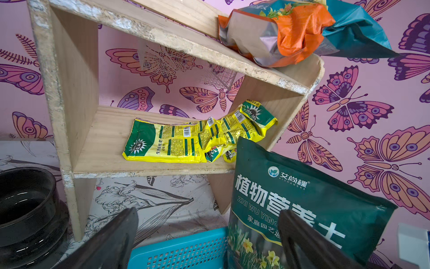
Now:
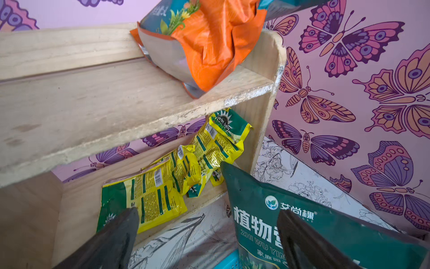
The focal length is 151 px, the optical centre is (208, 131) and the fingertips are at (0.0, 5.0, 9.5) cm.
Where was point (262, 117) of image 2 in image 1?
[288, 115]
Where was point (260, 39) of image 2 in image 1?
[310, 56]
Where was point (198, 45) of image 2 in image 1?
[282, 33]
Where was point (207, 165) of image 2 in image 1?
[230, 138]
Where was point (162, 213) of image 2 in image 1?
[186, 155]
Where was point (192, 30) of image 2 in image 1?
[281, 23]
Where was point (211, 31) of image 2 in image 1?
[293, 29]
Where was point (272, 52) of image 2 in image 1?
[315, 68]
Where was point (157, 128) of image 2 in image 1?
[239, 68]
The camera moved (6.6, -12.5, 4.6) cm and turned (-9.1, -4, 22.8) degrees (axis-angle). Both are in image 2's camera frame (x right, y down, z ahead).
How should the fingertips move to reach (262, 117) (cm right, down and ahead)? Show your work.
Same point in image 1: (288, 115)
Lens distortion: small
Without the rotation = (288, 115) rotated by (9.1, 4, -22.8) degrees = (287, 54)
Shift in y = 54 - 117 = -63 px
Pixels from centre = 54 - 131 = -77 px
Depth = (focal length × move down - pixels from centre × move ahead) / shift = (151 × (-12.5) - (-77) × 4.6) / (-63) = (-1887.5 - (-354.2)) / (-63) = -1533.3 / (-63) = 24.3 cm
Right of the camera = (x - centre x) × depth / focal length = (262 - 208) × 24.3 / 151 = 8.7 cm
Down from the camera = (y - centre y) × depth / focal length = (117 - 131) × 24.3 / 151 = -2.3 cm
From the fingertips = (right, down, depth) - fingertips = (8.7, -2.3, 24.3) - (0.0, 5.0, 9.5) = (8.7, -7.3, 14.8) cm
Between the fingers? no
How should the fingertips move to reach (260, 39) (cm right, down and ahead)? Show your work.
Same point in image 1: (310, 56)
Lens distortion: small
Without the rotation = (310, 56) rotated by (9.1, 4, -22.8) degrees = (290, -25)
Shift in y = -25 - 39 = -64 px
Pixels from centre = -25 - 131 = -156 px
Depth = (focal length × move down - pixels from centre × move ahead) / shift = (151 × (-12.5) - (-156) × 4.6) / (-64) = (-1887.5 - (-717.6)) / (-64) = -1169.9 / (-64) = 18.3 cm
Right of the camera ≈ 6.4 cm
Down from the camera ≈ -10.5 cm
From the fingertips = (right, down, depth) - fingertips = (6.4, -10.5, 18.3) - (0.0, 5.0, 9.5) = (6.4, -15.5, 8.8) cm
Between the fingers? no
